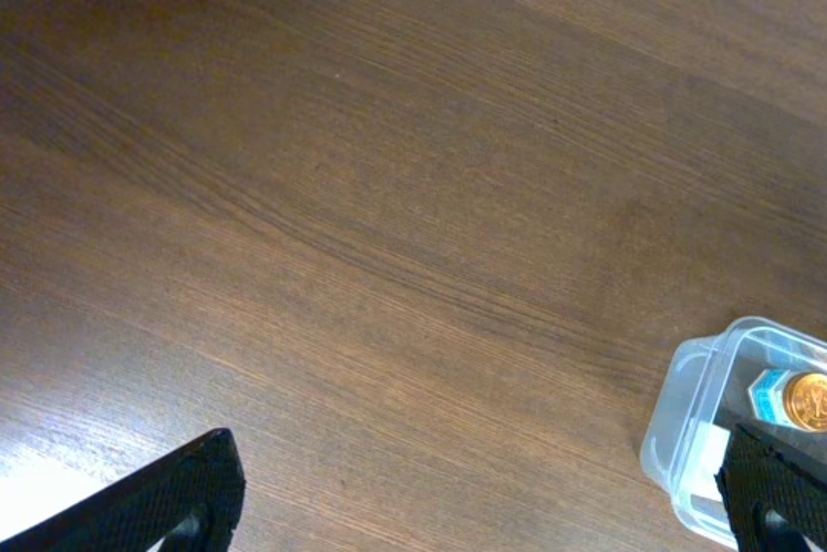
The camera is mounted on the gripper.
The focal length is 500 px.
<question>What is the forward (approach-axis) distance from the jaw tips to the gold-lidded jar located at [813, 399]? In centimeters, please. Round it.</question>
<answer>20 centimeters.</answer>
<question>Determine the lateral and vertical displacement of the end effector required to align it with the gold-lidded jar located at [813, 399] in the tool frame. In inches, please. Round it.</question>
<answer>9 inches right, 6 inches down.</answer>
